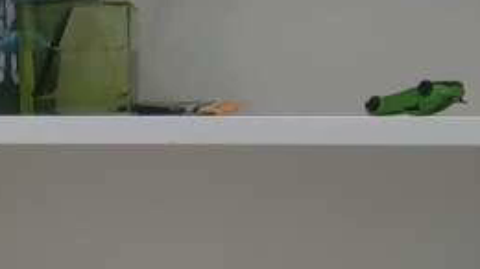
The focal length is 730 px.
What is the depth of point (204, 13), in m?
0.691
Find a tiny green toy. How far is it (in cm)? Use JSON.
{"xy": [429, 98], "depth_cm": 58.1}
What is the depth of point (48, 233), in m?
0.730
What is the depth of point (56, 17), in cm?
57.5
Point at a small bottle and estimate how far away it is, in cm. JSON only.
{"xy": [80, 56], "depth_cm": 57.7}
